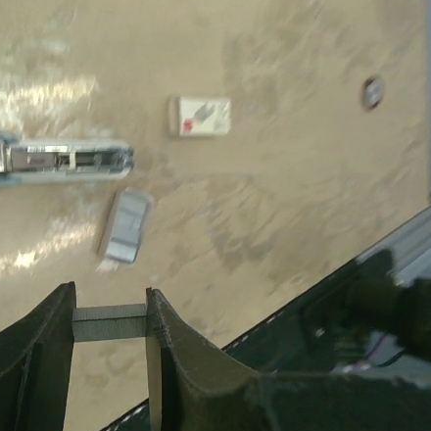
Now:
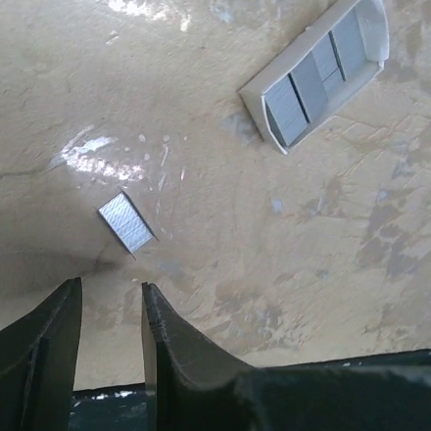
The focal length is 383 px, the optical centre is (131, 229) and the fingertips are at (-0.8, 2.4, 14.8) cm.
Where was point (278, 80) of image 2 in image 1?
[109, 244]
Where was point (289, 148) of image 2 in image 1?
[135, 259]
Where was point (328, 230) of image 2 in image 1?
[193, 267]
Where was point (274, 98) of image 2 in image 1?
[113, 251]
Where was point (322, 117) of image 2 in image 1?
[143, 235]
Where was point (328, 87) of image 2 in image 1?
[136, 224]
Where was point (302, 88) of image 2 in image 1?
[123, 237]
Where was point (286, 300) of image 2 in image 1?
[198, 312]
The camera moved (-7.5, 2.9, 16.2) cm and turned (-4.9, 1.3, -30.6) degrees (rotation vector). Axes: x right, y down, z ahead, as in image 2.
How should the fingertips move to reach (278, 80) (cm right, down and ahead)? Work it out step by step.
Same point in image 1: (109, 244)
Lens distortion: small
Corrected for the turn = (109, 244) rotated by (4.9, -1.3, 30.6) degrees = (105, 197)
Shift in x = 105 − 278 = -173 px
Pixels from centre = 105 − 131 = -26 px
Depth = (focal length × move right − pixels from centre × move ahead) / shift = (383 × (-7.5) − (-26) × 16.2) / (-173) = (-2872.5 − (-421.2)) / (-173) = -2451.3 / (-173) = 14.2 cm
Right of the camera = (x − centre x) × depth / focal length = (278 − 131) × 14.2 / 383 = 5.5 cm
Down from the camera = (y − centre y) × depth / focal length = (80 − 229) × 14.2 / 383 = -5.5 cm
From the fingertips = (right, down, depth) − fingertips = (5.5, -5.5, 14.2) − (-0.8, 2.4, 14.8) = (6.3, -7.9, -0.6) cm
Would the fingertips close on that exact spot? no
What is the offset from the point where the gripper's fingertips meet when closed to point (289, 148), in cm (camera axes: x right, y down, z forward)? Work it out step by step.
Same point in image 1: (135, 259)
Lens distortion: small
Corrected for the turn = (135, 259) rotated by (4.9, -1.3, 30.6) degrees = (119, 223)
Shift in x = 119 − 289 = -170 px
Pixels from centre = 119 − 131 = -12 px
Depth = (focal length × move right − pixels from centre × move ahead) / shift = (383 × (-7.5) − (-12) × 16.2) / (-170) = (-2872.5 − (-194.4)) / (-170) = -2678.1 / (-170) = 15.8 cm
Right of the camera = (x − centre x) × depth / focal length = (289 − 131) × 15.8 / 383 = 6.5 cm
Down from the camera = (y − centre y) × depth / focal length = (148 − 229) × 15.8 / 383 = -3.3 cm
From the fingertips = (right, down, depth) − fingertips = (6.5, -3.3, 15.8) − (-0.8, 2.4, 14.8) = (7.3, -5.7, 1.0) cm
Would the fingertips close on that exact spot? no
